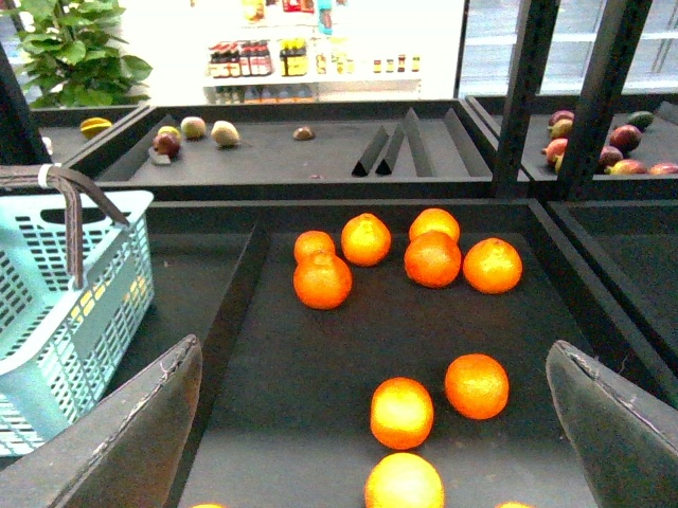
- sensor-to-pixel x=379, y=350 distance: 63.8cm.
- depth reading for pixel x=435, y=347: 63.7cm.
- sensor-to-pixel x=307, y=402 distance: 57.2cm.
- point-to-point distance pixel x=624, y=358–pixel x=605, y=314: 7.1cm.
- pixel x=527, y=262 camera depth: 80.5cm.
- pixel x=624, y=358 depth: 55.0cm.
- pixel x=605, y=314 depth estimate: 59.9cm.
